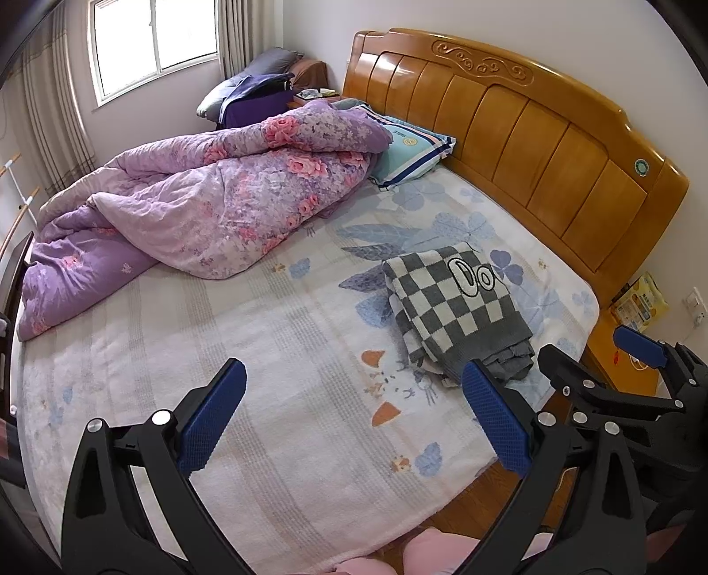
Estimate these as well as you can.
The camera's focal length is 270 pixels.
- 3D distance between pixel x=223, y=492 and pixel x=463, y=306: 67 centimetres
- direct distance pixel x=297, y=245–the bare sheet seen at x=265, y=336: 30 centimetres
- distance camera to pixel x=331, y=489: 40 centimetres
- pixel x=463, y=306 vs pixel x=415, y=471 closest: Pixel x=415, y=471
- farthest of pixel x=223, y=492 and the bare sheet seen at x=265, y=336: The bare sheet seen at x=265, y=336
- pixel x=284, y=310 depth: 65 centimetres
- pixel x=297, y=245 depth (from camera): 78 centimetres
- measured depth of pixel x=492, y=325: 58 centimetres
